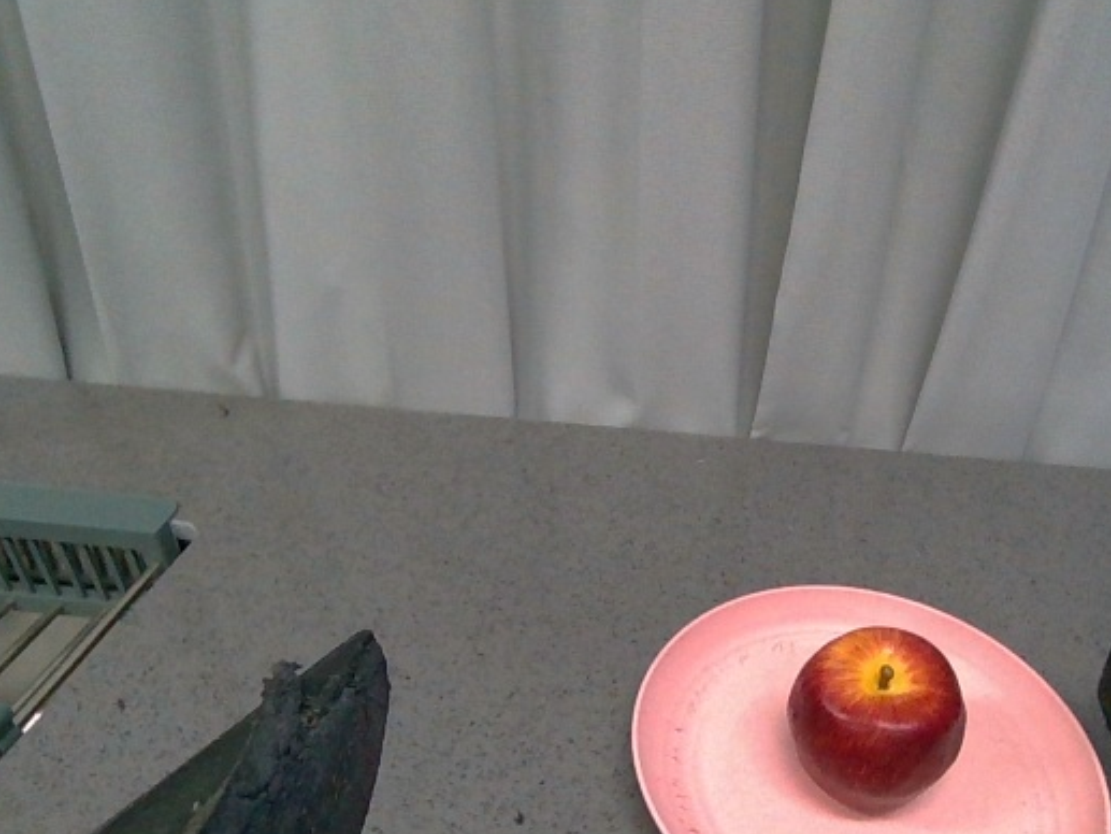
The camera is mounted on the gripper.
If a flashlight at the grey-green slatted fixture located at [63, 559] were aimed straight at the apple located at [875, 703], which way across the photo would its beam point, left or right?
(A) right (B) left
(A) right
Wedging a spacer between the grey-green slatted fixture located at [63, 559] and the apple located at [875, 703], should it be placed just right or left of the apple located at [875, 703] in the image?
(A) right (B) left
(B) left
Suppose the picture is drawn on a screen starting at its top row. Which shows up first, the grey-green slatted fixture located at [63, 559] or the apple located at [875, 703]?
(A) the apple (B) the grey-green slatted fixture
(B) the grey-green slatted fixture
